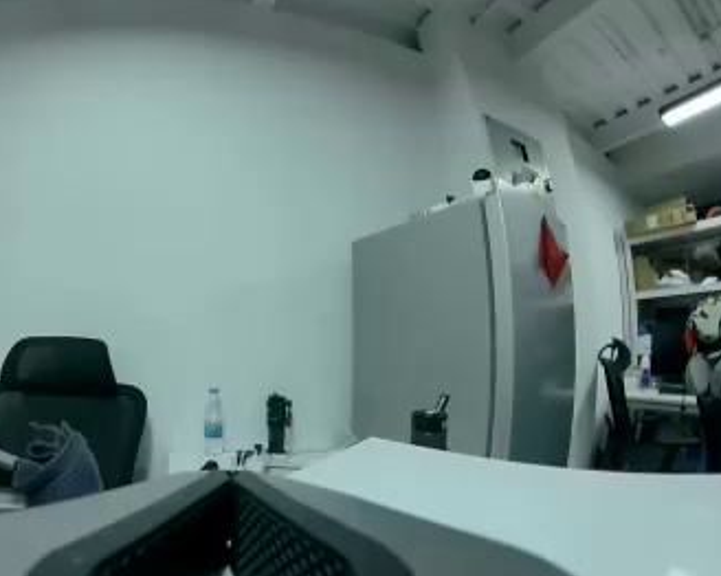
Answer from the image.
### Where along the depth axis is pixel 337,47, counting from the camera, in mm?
1494

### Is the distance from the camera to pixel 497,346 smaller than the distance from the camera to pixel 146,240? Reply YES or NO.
YES

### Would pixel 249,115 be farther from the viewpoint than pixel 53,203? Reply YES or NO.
YES

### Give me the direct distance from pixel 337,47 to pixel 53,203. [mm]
1476

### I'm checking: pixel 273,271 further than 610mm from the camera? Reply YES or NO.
YES

